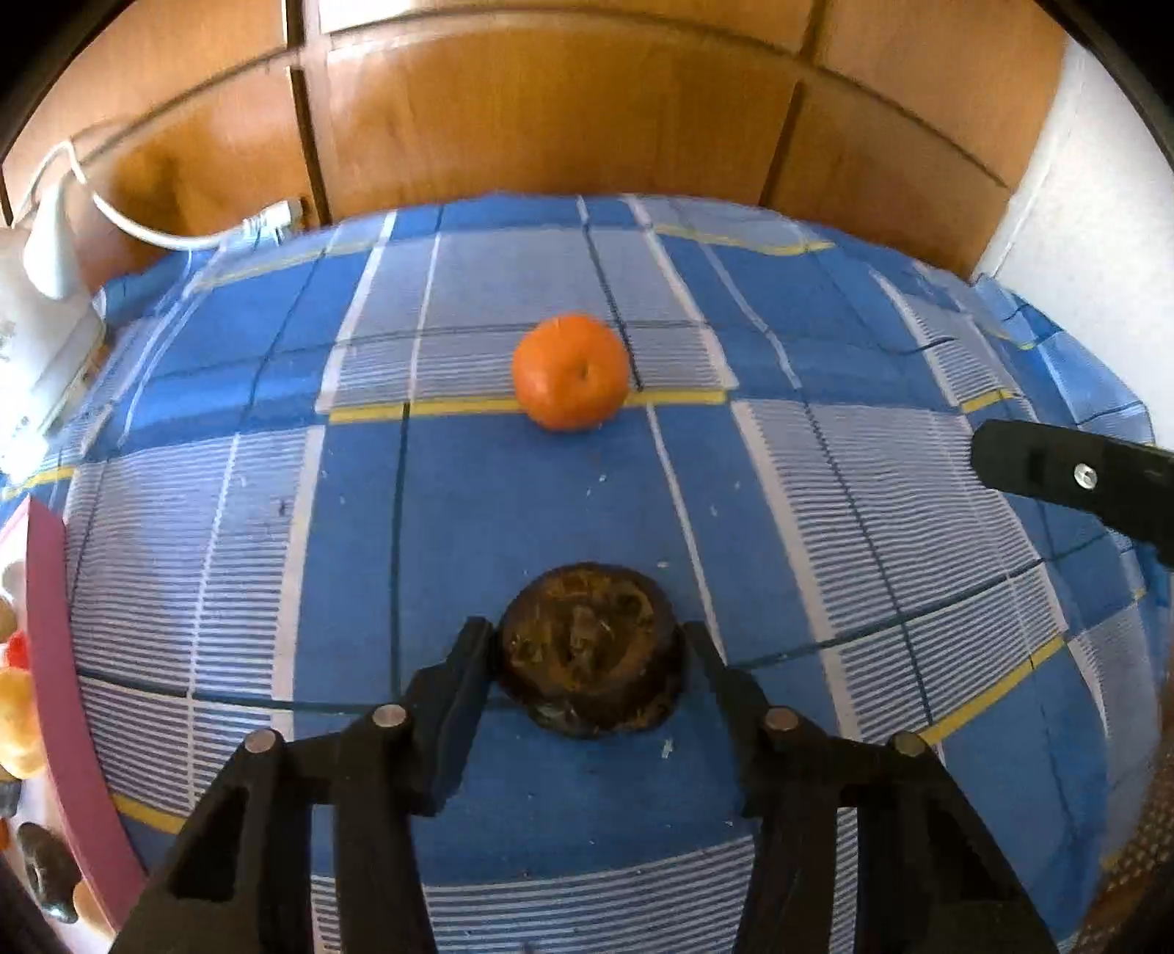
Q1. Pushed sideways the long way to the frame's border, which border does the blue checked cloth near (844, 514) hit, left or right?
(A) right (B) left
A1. B

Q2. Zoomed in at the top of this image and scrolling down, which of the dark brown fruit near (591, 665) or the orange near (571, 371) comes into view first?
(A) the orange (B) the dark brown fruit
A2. A

